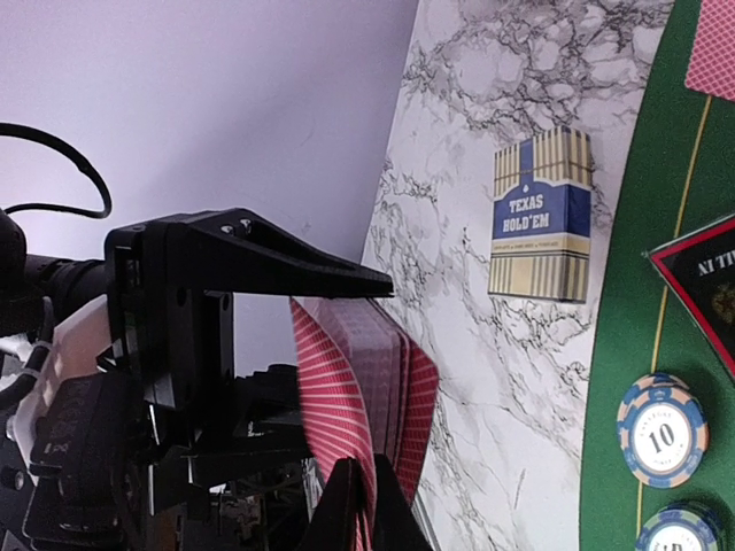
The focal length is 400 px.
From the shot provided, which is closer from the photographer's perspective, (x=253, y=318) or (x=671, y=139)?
(x=671, y=139)

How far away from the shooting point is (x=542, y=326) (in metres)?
0.21

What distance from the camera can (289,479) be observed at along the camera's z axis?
8.513ft

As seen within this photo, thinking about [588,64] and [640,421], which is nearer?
[640,421]

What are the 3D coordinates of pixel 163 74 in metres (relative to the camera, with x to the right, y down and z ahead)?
(-0.260, -0.265, 0.440)

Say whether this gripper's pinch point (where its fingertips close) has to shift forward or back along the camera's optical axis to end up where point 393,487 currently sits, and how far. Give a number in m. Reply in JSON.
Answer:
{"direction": "back", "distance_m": 0.018}

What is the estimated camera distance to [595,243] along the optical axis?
0.17 m

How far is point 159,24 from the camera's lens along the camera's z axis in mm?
405

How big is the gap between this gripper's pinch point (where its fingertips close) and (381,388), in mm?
23

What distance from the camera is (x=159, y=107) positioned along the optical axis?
1.510 feet

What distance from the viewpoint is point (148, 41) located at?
1.354 feet

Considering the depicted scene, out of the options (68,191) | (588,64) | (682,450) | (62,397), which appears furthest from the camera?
(68,191)

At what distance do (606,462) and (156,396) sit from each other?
19.4 cm

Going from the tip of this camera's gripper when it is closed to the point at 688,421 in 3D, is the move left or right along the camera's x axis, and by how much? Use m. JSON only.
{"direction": "right", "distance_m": 0.116}

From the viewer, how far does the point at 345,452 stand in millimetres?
100

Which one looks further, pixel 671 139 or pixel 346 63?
pixel 346 63

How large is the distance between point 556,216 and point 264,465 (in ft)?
0.58

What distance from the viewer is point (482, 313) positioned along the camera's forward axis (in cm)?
26.9

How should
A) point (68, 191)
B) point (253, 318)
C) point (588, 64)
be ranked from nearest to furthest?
point (588, 64)
point (68, 191)
point (253, 318)

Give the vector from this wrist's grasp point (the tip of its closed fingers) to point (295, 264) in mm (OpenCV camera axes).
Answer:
(-22, -54, 36)

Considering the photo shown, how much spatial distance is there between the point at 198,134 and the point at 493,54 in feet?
1.30

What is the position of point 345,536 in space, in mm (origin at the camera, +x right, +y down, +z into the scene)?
(-2, 48, 61)

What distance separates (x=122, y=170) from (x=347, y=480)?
0.56 metres

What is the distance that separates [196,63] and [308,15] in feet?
0.53

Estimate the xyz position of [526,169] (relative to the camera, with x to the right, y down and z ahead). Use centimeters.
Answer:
(9.4, -5.8, 20.3)

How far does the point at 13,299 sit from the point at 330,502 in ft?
0.49

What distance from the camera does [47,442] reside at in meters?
0.06
